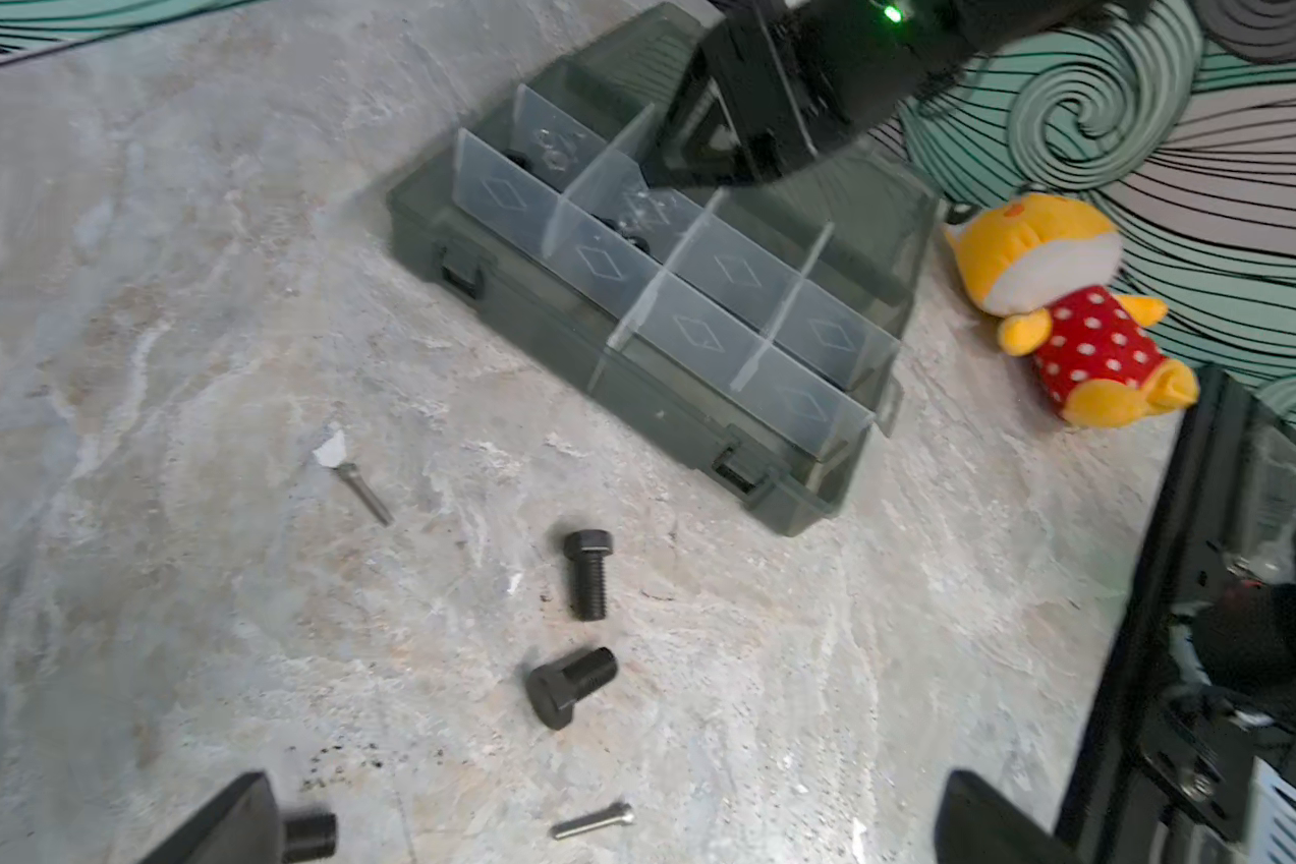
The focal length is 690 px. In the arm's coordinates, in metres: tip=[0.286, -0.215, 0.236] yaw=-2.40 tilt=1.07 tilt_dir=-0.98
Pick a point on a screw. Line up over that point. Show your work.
Screw: at (618, 814)
Spot straight below the gripper: (466, 853)
Offset right in the image ≈ 0.065 m
Offset up in the image ≈ 0.013 m
Image right, in the arm's axes = (cos(yaw), sin(yaw)) = (cos(-2.40), sin(-2.40)) = (-0.737, -0.675)
Image up, in the arm's axes = (-sin(yaw), cos(yaw)) = (0.675, -0.737)
Move = offset right · image right + offset up · image up = 0.065 · (-0.737, -0.675) + 0.013 · (0.675, -0.737) = (-0.039, -0.053) m
Goal = tip + move = (0.286, -0.215) + (-0.039, -0.053) = (0.247, -0.268) m
Length of the move = √((-0.039)² + (-0.053)²) = 0.066 m
Lined up before the move (within 0.02 m)? 0.066 ≥ 0.02, so no
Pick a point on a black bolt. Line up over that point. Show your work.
Black bolt: at (571, 679)
Spot straight below the gripper: (466, 853)
Offset right in the image ≈ 0.040 m
Offset up in the image ≈ 0.063 m
Image right, in the arm's axes = (cos(yaw), sin(yaw)) = (cos(-2.40), sin(-2.40)) = (-0.737, -0.675)
Image up, in the arm's axes = (-sin(yaw), cos(yaw)) = (0.675, -0.737)
Move = offset right · image right + offset up · image up = 0.040 · (-0.737, -0.675) + 0.063 · (0.675, -0.737) = (0.013, -0.073) m
Goal = tip + move = (0.286, -0.215) + (0.013, -0.073) = (0.299, -0.288) m
Length of the move = √(0.013² + (-0.073)²) = 0.074 m
Lined up before the move (within 0.02 m)? 0.074 ≥ 0.02, so no
